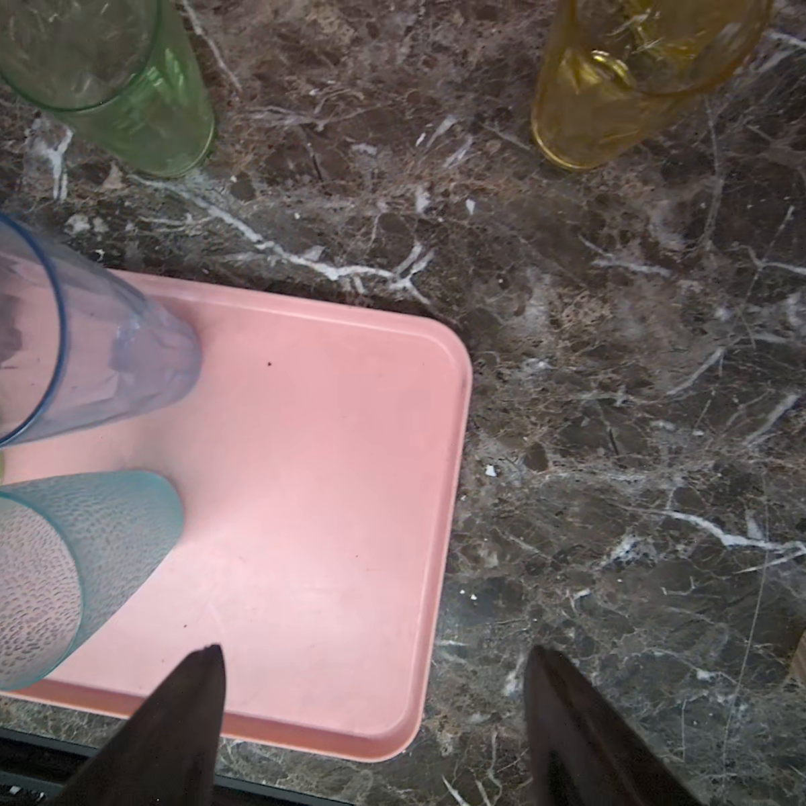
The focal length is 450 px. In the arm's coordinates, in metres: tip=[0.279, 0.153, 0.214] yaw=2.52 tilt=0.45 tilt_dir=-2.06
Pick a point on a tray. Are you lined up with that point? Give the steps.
Tray: at (306, 451)
Going straight down, the gripper lands at: (385, 494)
Offset right in the picture ≈ -0.052 m
Offset up in the picture ≈ 0.026 m
Picture right, in the arm's axes = (cos(yaw), sin(yaw)) = (cos(2.52), sin(2.52)) = (-0.813, 0.582)
Picture up, in the arm's axes = (-sin(yaw), cos(yaw)) = (-0.582, -0.813)
Move = offset right × picture right + offset up × picture up = -0.052 × (-0.813, 0.582) + 0.026 × (-0.582, -0.813) = (0.027, -0.051) m
Goal = tip + move = (0.279, 0.153) + (0.027, -0.051) = (0.306, 0.102) m
Distance to move = √(0.027² + (-0.051)²) = 0.058 m
Lined up (within 0.02 m)? 0.058 ≥ 0.02, so no
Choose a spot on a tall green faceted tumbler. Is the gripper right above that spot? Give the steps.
Tall green faceted tumbler: at (154, 115)
Going straight down, the gripper lands at: (385, 494)
Offset right in the picture ≈ -0.113 m
Offset up in the picture ≈ 0.189 m
Picture right, in the arm's axes = (cos(yaw), sin(yaw)) = (cos(2.52), sin(2.52)) = (-0.813, 0.582)
Picture up, in the arm's axes = (-sin(yaw), cos(yaw)) = (-0.582, -0.813)
Move = offset right × picture right + offset up × picture up = -0.113 × (-0.813, 0.582) + 0.189 × (-0.582, -0.813) = (-0.018, -0.219) m
Goal = tip + move = (0.279, 0.153) + (-0.018, -0.219) = (0.261, -0.066) m
Distance to move = √((-0.018)² + (-0.219)²) = 0.220 m
Lined up (within 0.02 m)? 0.220 ≥ 0.02, so no
